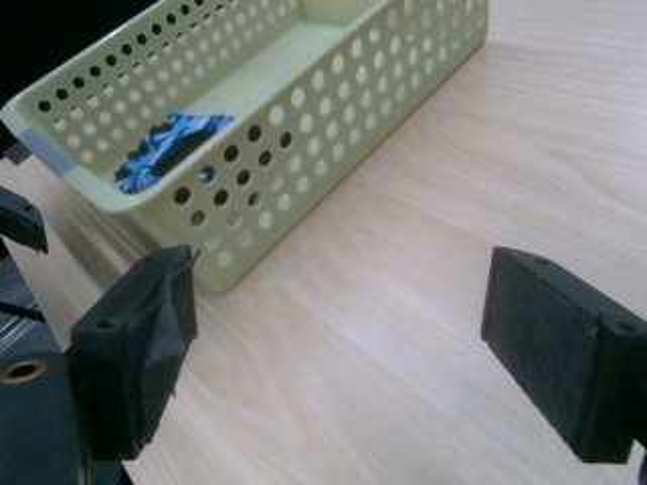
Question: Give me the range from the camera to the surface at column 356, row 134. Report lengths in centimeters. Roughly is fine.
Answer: 26 cm

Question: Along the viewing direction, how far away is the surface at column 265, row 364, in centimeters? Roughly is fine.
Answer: 21 cm

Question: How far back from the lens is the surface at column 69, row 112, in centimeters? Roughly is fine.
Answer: 32 cm

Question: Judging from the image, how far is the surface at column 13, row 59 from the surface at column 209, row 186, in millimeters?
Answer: 1075 mm

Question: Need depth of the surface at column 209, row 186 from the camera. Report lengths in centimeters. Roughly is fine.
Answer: 20 cm

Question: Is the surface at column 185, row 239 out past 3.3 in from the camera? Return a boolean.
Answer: True

